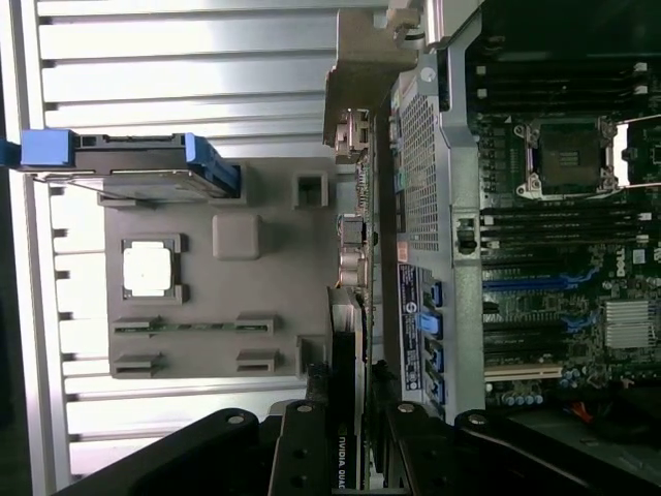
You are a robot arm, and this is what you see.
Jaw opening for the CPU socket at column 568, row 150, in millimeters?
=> About 81 mm, judging by the image.
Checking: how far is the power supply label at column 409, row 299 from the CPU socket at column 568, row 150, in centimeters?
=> Straight line: 20.4 cm.
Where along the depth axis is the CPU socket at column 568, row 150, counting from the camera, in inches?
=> Depth: 14.8 in.
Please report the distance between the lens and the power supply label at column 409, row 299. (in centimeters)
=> The camera is 37.9 cm from the power supply label at column 409, row 299.
